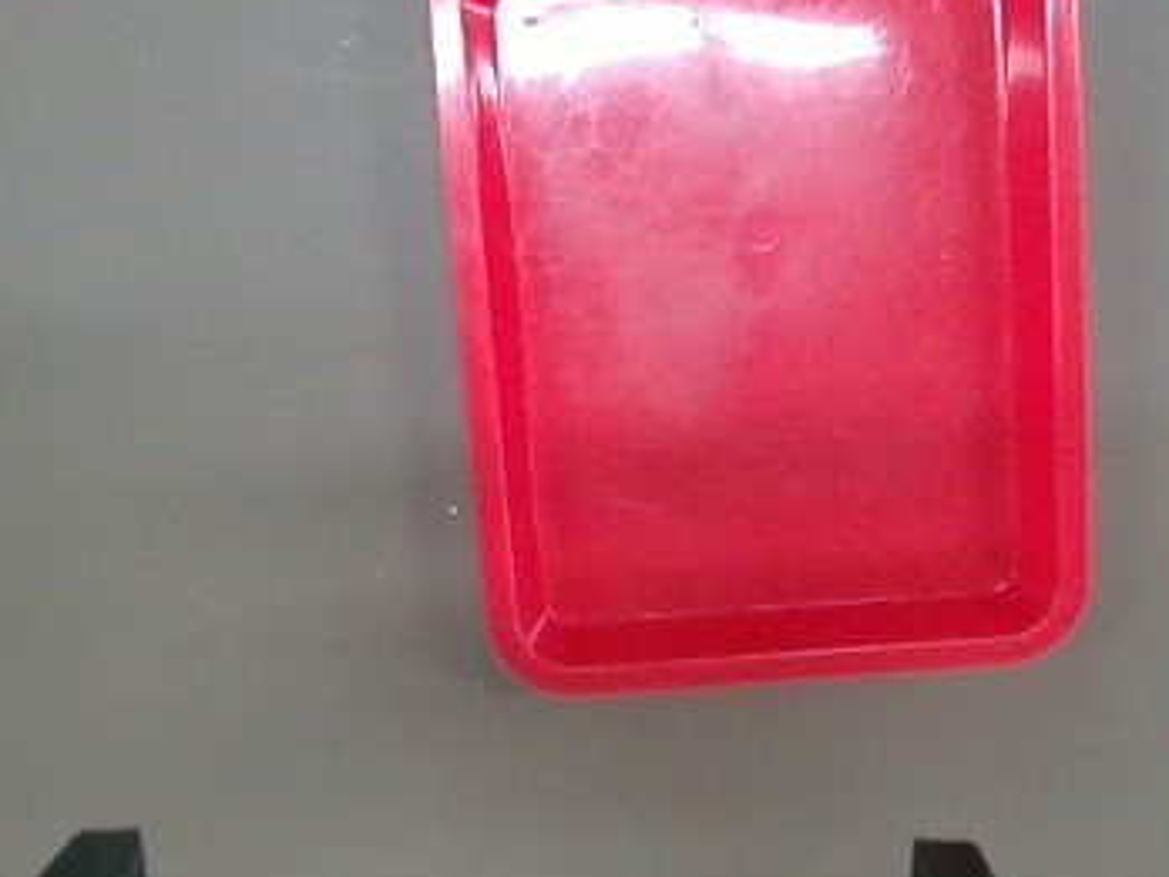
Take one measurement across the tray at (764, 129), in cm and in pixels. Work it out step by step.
Actual span ≈ 26.3 cm
Opposite edges: (457, 310), (1080, 262)
Apparent span = sqrt((1080 - 457)^2 + (310 - 262)^2) = 625 px
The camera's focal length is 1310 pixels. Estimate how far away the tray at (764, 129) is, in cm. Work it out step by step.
Depth = focal length * actual span / apparent span = 1310 * 26.3 / 625 = 55.1 cm
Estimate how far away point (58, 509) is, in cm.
58.9
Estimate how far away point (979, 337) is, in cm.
57.8
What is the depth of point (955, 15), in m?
0.556
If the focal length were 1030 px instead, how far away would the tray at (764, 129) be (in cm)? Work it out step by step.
Depth = focal length * actual span / apparent span = 1030 * 26.3 / 625 = 43.3 cm
